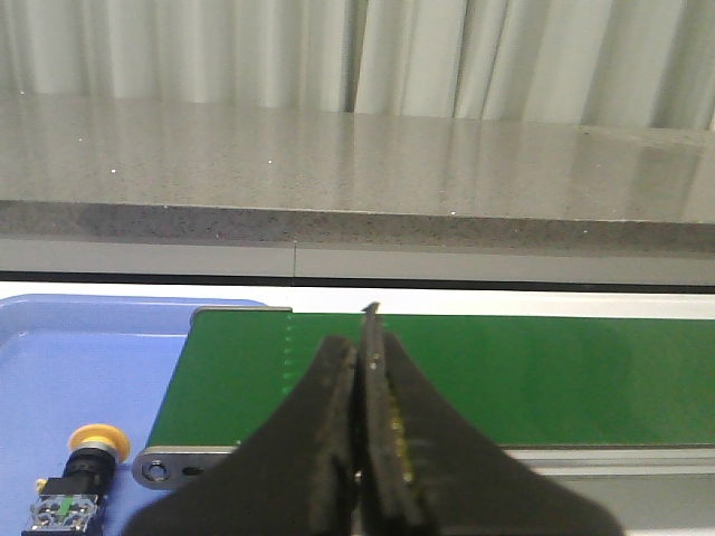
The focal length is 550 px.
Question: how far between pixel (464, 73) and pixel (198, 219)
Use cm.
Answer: Looks like 77.3 cm.

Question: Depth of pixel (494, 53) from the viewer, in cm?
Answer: Depth: 114.0 cm.

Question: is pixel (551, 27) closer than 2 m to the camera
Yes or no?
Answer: yes

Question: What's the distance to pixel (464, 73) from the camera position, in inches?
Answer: About 45.8 in from the camera.

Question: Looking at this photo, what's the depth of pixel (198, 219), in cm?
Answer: Depth: 59.1 cm.

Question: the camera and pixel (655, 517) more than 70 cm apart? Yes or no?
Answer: no

